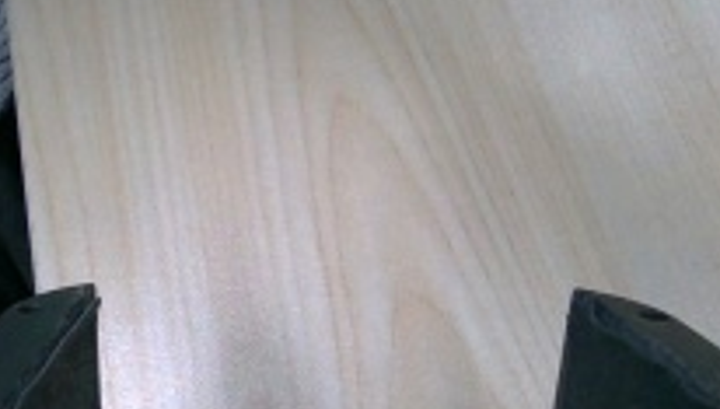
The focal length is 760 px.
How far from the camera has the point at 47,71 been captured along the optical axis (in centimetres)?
16.5

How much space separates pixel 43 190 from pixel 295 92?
2.20 inches

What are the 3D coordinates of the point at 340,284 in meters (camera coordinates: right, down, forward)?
(-0.004, 0.015, 0.140)

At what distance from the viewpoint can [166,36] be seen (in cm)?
16.8

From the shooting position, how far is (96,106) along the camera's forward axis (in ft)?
0.53

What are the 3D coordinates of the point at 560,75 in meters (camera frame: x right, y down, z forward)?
(0.038, -0.025, 0.158)

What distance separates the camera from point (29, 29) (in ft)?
0.56

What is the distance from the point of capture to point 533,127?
0.15 meters

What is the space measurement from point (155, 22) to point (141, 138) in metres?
0.03

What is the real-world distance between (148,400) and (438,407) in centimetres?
5.1

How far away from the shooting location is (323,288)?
140 millimetres

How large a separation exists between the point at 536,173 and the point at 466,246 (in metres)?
0.02

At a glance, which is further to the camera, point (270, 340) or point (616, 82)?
point (616, 82)

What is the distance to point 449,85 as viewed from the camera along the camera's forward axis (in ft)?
0.52

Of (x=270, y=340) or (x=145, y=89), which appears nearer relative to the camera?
(x=270, y=340)

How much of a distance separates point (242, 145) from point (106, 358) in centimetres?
5.0

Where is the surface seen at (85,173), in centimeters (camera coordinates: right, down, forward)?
(-5.7, -0.7, 15.3)

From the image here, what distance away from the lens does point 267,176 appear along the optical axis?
151 millimetres

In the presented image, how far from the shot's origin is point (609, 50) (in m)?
0.16

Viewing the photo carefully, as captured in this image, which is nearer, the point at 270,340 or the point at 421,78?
the point at 270,340
